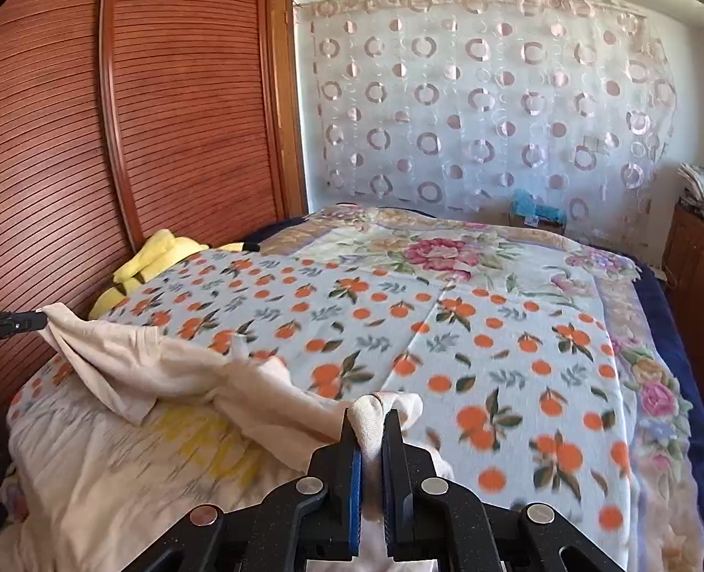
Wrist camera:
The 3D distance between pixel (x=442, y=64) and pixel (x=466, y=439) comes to 2.06 m.
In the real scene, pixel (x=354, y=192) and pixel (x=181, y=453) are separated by 2.24 m, point to point.
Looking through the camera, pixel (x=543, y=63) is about 1.38 m away.
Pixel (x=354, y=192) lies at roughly 2.32 m from the camera.
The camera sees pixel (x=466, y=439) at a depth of 0.23 m.
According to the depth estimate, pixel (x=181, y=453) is 0.23 m from the camera.
